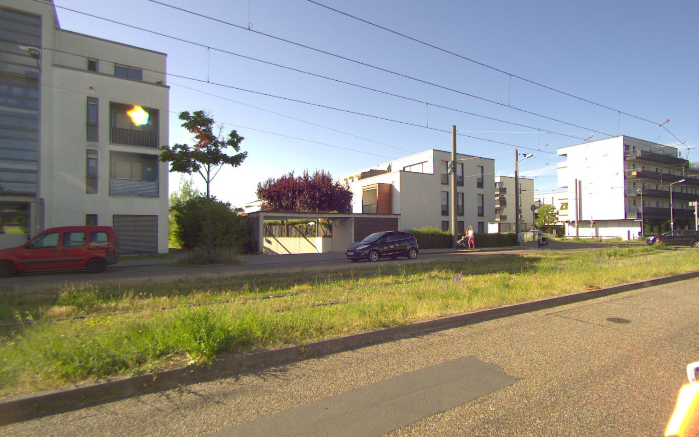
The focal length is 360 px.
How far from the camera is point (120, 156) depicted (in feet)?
72.9

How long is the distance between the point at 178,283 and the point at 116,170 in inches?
665

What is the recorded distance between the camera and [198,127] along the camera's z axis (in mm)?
15537

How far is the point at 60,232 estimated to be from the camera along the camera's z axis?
13593 mm

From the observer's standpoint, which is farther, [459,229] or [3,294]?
[459,229]

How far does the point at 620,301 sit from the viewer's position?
6.68 metres

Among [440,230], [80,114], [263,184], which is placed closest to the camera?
[80,114]

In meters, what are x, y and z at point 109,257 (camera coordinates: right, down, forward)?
(-9.33, 1.47, 14.21)

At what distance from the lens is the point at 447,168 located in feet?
98.3

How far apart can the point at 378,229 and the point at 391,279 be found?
16.8 meters

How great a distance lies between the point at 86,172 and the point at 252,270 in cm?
1434

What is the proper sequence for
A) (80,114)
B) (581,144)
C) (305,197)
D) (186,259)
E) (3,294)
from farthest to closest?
(581,144) > (305,197) > (80,114) > (186,259) > (3,294)

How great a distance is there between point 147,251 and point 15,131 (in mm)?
8764

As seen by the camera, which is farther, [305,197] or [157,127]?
[305,197]

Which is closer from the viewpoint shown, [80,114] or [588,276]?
[588,276]

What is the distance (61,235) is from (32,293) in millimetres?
6805

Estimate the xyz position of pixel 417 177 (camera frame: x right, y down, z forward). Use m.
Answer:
(6.31, -3.71, 33.81)

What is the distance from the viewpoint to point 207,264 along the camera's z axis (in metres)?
14.3

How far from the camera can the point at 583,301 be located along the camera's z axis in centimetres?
660

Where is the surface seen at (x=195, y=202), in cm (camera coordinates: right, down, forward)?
(-1097, -110, 2589)

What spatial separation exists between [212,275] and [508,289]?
8.25 metres

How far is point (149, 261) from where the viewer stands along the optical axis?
15967 mm

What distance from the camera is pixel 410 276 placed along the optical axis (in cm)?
1072
